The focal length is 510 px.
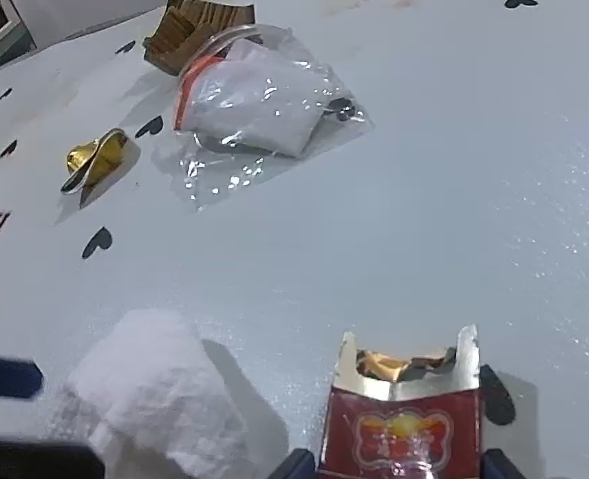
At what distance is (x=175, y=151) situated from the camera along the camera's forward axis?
36.0 cm

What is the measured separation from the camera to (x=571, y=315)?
0.611ft

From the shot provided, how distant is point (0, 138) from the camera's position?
544 millimetres

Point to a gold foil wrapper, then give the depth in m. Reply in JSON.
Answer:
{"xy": [96, 159], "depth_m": 0.357}

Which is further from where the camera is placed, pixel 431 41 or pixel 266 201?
pixel 431 41

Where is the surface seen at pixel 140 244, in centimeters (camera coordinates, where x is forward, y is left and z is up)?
(30.7, 9.5, 0.0)

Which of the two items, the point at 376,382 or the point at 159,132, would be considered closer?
the point at 376,382

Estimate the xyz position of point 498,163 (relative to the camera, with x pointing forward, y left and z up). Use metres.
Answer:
(0.253, -0.105, 0.043)

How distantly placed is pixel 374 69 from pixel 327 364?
0.733 ft

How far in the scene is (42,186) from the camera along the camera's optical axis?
41.1 cm

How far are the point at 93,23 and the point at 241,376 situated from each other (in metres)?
1.088

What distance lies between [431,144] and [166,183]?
17.2 cm

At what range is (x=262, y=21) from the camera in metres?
0.464

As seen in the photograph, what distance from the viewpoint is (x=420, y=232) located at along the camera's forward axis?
0.786ft

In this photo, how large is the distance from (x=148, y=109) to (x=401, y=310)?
0.305m

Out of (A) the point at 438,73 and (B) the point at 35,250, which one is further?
(B) the point at 35,250

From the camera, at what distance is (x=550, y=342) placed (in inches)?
7.18

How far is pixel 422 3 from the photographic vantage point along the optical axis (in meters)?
0.400

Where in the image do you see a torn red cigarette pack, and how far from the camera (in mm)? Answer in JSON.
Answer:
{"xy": [400, 468], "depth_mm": 116}
